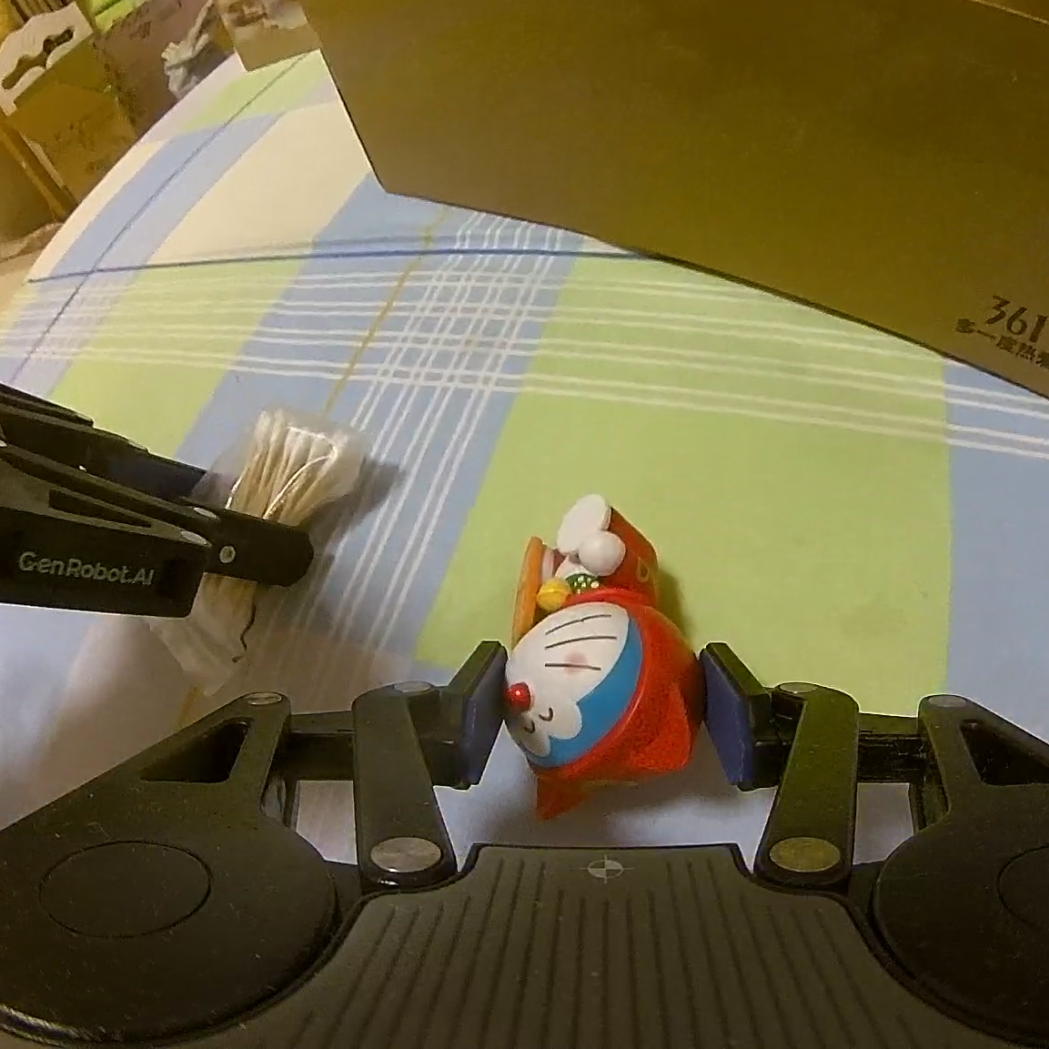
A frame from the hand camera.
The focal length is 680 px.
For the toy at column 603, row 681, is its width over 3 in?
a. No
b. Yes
a
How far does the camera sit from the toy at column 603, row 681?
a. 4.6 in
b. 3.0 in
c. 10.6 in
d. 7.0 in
a
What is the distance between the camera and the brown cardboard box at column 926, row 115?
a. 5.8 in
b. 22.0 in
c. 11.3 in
a
